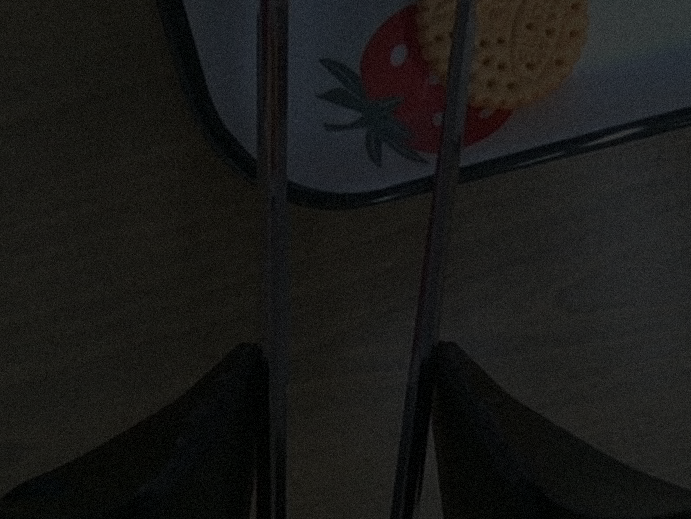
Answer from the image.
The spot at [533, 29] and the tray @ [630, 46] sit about 34 mm from each other.
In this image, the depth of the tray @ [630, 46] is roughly 203 mm.
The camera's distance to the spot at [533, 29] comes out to 192 mm.
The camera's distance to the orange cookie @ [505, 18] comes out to 191 mm.
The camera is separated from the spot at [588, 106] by 202 mm.
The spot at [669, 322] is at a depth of 224 mm.
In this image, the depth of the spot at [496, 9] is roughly 191 mm.
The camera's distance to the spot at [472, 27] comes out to 190 mm.
